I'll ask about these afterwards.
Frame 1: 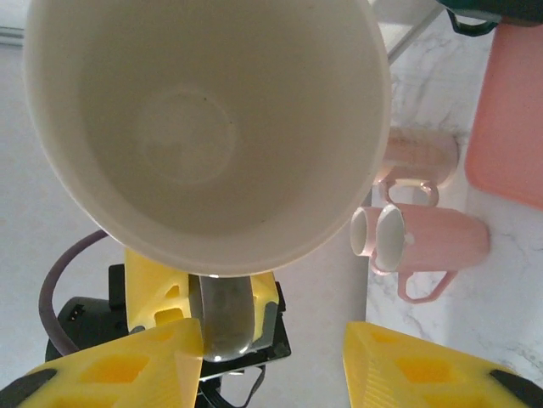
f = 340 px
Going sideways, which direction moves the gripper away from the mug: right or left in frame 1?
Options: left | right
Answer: left
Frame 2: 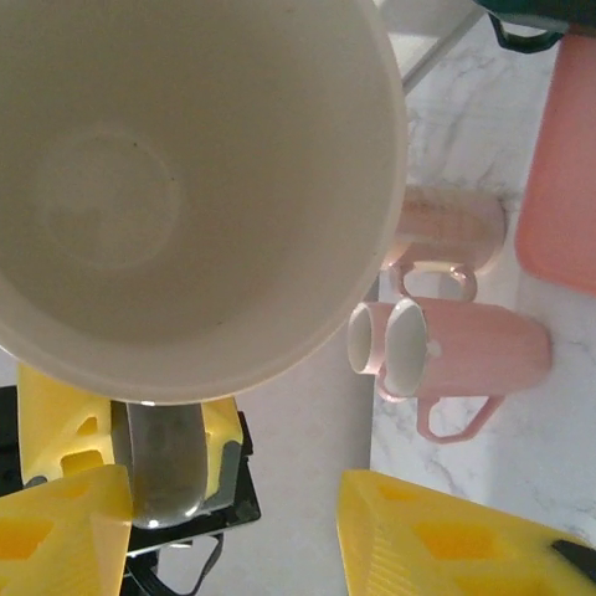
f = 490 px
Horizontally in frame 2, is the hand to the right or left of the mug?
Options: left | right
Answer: left
